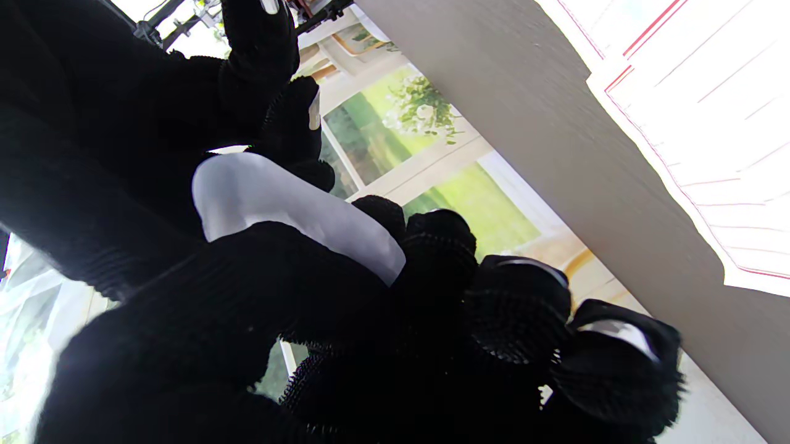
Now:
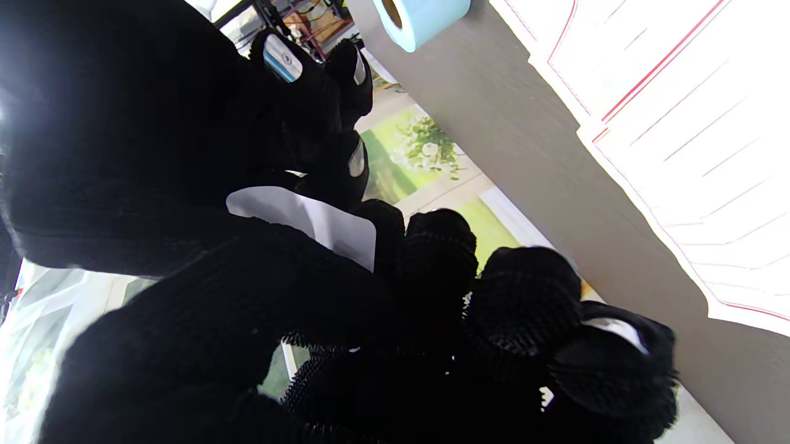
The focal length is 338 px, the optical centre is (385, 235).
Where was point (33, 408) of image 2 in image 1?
[27, 388]
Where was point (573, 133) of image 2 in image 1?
[583, 83]
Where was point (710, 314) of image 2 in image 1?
[725, 282]
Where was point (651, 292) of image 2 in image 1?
[660, 258]
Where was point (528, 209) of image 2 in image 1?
[528, 174]
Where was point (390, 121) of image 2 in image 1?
[381, 83]
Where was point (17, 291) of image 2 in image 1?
[5, 272]
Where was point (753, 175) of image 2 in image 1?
out of view
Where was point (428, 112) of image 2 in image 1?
[422, 71]
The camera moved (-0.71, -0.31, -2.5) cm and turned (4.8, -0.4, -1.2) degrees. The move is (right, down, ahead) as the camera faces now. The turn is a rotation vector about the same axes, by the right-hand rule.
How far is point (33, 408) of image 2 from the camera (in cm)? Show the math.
In image 1: (27, 388)
Lens distortion: too large to triangulate
Depth ≈ 60.4 cm
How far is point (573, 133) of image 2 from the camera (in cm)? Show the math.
In image 1: (583, 83)
Lens distortion: small
Without the rotation = (583, 83) rotated by (-4.8, 0.4, 1.2) degrees = (582, 119)
Parallax in y = 119 - 133 = -14 px
Pixels from centre = 119 - 235 = -116 px
Depth = (focal length × move down - pixels from centre × move ahead) / parallax = (338 × (-0.31) - (-116) × (-2.5)) / (-14) = (-104.78 - 290) / (-14) = -394.78 / (-14) = 28.2 cm
